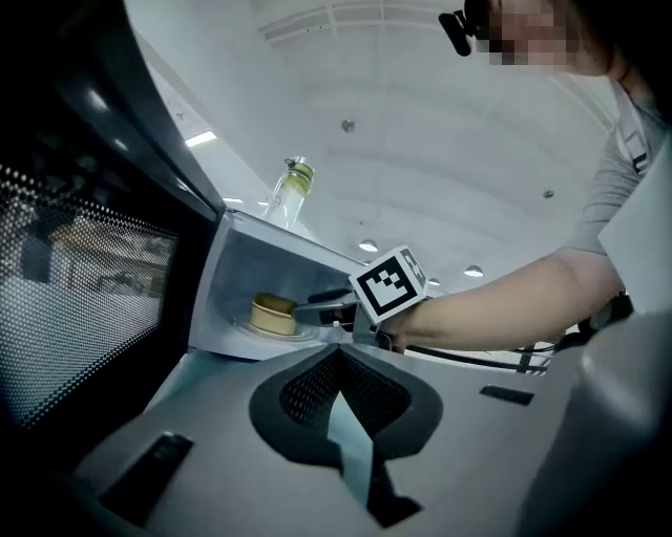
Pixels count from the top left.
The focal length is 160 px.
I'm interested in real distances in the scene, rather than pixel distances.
Operator: Could you work out the distance between point <253, 132> and point <422, 174>?
Robot: About 3.09 meters.
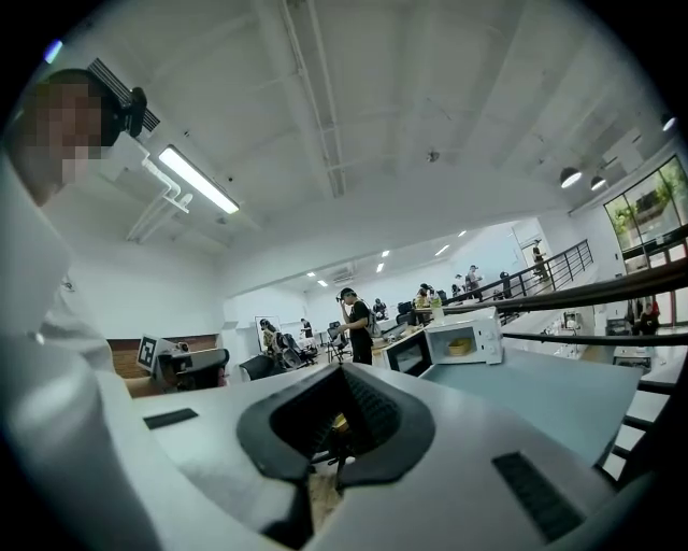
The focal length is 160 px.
Operator: Could you work out the distance between point <447, 166> and point <350, 178>?
Robot: About 2.17 meters.
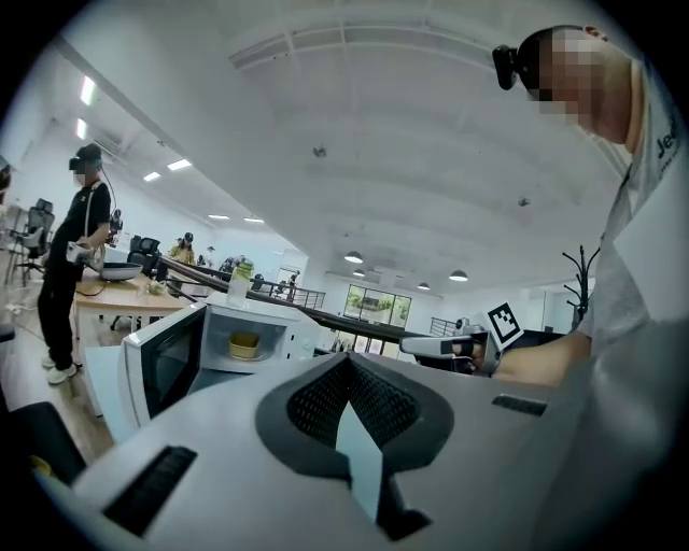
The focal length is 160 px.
Operator: Could you work out the distance between point <410, 161> and point <256, 159>?
Robot: About 2.54 meters.
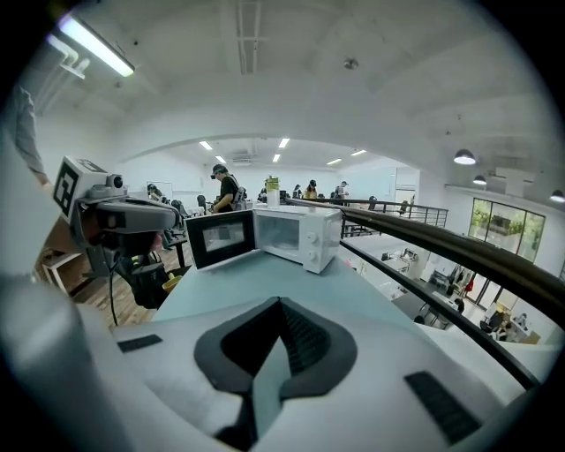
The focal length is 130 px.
Operator: Could you work out the distance between point <174, 216> and point <161, 221>?
Robot: About 0.02 meters.
